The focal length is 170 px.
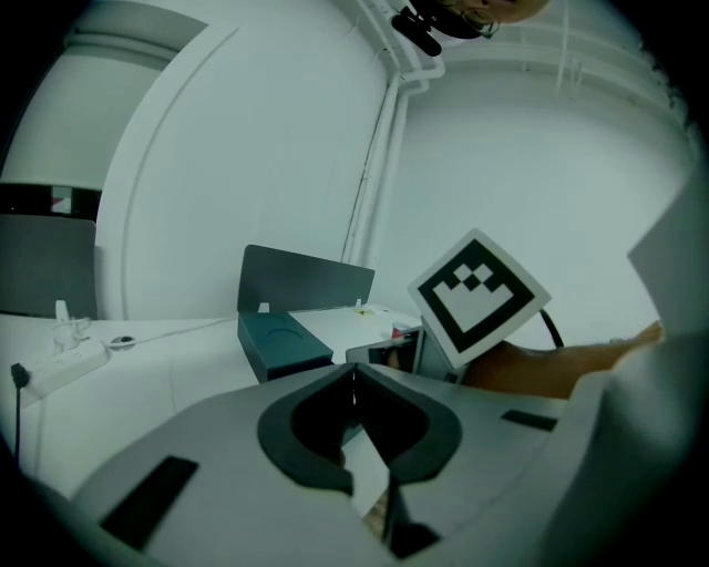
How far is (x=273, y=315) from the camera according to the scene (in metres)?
0.465

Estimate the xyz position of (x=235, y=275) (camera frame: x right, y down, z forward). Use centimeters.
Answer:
(-45.0, -2.8, 55.0)

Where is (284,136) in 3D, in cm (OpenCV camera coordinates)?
(-29.0, -59.6, 52.2)

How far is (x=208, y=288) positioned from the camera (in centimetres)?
47.9

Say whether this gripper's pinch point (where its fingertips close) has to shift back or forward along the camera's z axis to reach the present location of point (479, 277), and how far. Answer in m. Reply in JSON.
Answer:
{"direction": "back", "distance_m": 0.027}

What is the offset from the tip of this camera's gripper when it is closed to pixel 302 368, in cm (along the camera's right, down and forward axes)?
(-11.2, 11.7, 19.4)

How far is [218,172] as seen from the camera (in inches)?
15.76

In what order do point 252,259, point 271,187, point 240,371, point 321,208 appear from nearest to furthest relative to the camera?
point 240,371 → point 252,259 → point 271,187 → point 321,208

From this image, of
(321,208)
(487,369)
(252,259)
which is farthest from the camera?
(321,208)

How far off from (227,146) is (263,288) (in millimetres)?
517

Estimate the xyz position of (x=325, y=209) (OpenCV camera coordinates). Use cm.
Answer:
(-15.5, -37.5, 81.2)

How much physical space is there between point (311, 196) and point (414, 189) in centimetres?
76.1

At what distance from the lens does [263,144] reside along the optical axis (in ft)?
1.560

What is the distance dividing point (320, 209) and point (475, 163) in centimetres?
109.7

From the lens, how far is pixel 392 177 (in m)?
1.094

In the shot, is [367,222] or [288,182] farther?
[367,222]

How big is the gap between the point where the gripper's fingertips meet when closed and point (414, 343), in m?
0.038

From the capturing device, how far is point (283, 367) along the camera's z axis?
0.884ft

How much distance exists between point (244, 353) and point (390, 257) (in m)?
1.026

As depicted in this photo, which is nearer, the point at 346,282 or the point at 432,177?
the point at 346,282

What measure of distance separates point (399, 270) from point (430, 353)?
3.521 feet

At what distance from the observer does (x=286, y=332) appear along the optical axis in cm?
38.7

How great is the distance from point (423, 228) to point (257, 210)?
96.9 centimetres

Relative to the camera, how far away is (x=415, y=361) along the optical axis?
4.04 inches

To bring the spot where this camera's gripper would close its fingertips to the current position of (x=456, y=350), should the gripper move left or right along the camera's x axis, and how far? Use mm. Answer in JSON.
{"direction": "right", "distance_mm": 48}

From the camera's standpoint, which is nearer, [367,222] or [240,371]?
[240,371]

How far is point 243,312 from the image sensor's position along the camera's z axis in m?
0.505
